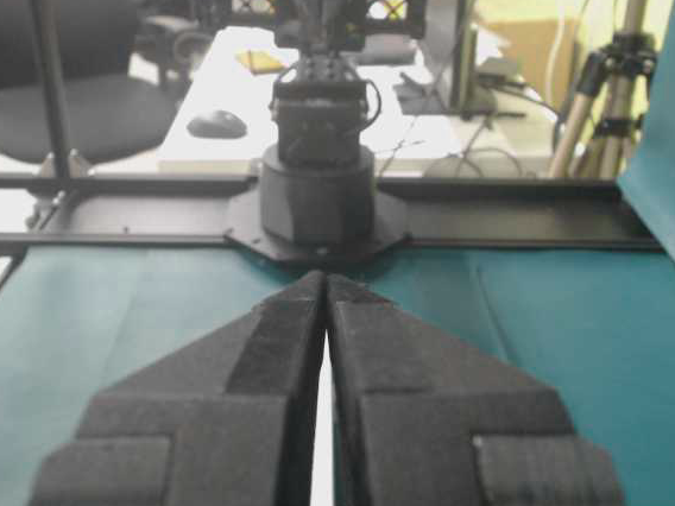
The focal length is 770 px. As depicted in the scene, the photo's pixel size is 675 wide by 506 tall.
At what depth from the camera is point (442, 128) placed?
124.6 centimetres

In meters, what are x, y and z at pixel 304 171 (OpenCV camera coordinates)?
(-0.026, -0.065, 0.613)

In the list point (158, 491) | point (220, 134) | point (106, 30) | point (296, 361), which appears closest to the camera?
point (158, 491)

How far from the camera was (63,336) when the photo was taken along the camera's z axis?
544 mm

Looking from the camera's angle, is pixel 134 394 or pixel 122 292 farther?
pixel 122 292

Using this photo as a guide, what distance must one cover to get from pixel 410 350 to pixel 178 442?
0.037 m

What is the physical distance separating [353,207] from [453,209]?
169 millimetres

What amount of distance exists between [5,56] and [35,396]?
1.611 m

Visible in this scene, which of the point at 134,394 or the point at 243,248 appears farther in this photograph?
the point at 243,248

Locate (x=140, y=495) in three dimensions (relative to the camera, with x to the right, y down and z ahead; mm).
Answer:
(-20, 25, 77)

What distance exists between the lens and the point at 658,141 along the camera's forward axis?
70.1 cm

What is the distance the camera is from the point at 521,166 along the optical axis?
44.99 inches

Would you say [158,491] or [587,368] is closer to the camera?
[158,491]

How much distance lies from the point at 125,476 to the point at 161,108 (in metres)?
1.880

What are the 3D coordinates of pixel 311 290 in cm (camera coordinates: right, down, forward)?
(-0.5, 0.7, 13.8)

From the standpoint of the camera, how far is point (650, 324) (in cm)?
58.1

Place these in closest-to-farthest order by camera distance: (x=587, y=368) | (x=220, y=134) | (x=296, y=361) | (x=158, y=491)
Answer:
1. (x=158, y=491)
2. (x=296, y=361)
3. (x=587, y=368)
4. (x=220, y=134)

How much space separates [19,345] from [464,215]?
1.396 ft

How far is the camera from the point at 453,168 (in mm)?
1108

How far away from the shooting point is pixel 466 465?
0.256 feet

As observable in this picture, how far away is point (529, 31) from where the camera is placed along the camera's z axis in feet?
6.998

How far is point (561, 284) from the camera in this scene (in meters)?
0.634

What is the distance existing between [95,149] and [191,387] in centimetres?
162.0
